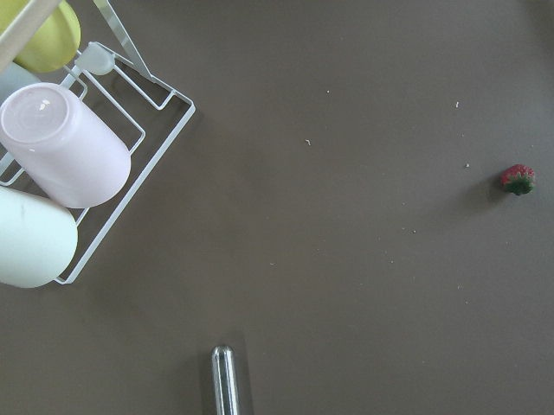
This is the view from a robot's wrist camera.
Please report the distance between the lens and the point at column 452, row 202.
Around 43.6cm.

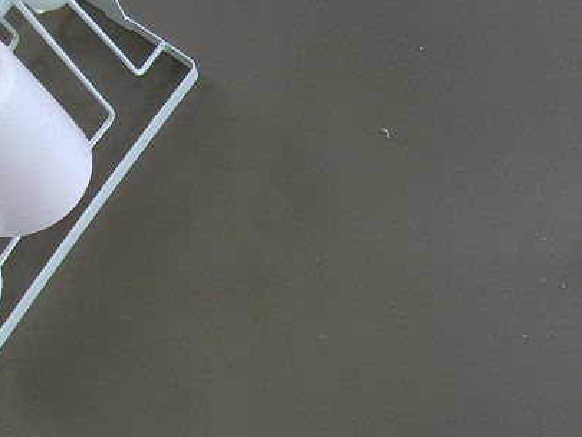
Please report the distance between the lens and the point at column 361, row 381.
Around 40.4cm.

